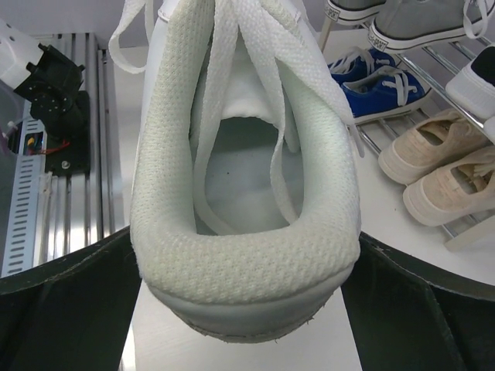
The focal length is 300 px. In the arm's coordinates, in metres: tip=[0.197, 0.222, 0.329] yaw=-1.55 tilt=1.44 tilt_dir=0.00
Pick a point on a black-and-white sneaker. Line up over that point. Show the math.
Black-and-white sneaker: at (472, 88)
Going straight down, the gripper lands at: (215, 326)
Offset right in the image ≈ 0.300 m
Offset up in the image ≈ 0.245 m
Image right, in the arm's axes = (cos(yaw), sin(yaw)) = (cos(-1.55), sin(-1.55)) = (0.021, -1.000)
Image up, in the arm's axes = (-sin(yaw), cos(yaw)) = (1.000, 0.021)
Move = offset right · image right + offset up · image up = 0.300 · (0.021, -1.000) + 0.245 · (1.000, 0.021) = (0.251, -0.295) m
Goal = tip + move = (0.197, 0.222) + (0.251, -0.295) = (0.448, -0.073) m
Length of the move = √(0.251² + (-0.295)²) = 0.387 m
Lined up before moving (within 0.02 m)? 0.387 ≥ 0.02, so no
